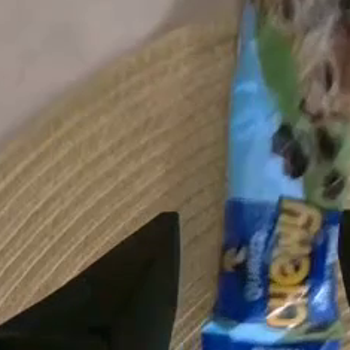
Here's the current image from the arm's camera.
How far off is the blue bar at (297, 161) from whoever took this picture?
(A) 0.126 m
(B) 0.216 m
A
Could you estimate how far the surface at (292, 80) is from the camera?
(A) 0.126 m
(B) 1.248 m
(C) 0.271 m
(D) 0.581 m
A
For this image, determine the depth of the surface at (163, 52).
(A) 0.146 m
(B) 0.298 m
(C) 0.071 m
A
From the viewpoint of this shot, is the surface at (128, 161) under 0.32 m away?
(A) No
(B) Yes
B
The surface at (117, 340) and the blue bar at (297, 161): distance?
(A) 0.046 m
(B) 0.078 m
B
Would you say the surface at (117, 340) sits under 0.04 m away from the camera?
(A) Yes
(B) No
B
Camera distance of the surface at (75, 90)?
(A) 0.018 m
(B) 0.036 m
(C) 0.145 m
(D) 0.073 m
C
